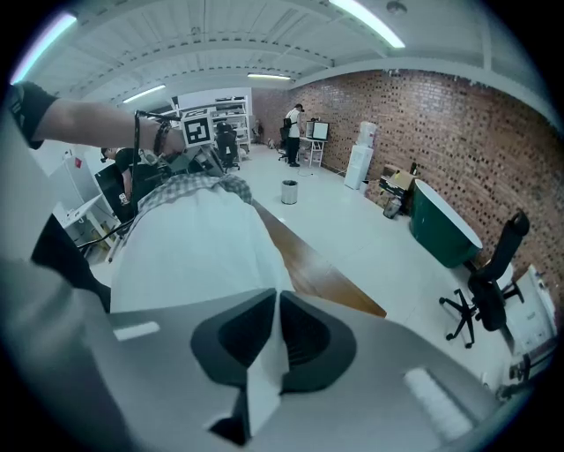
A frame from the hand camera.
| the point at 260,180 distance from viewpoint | 9 feet |
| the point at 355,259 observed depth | 4 feet |
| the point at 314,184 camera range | 9 feet |
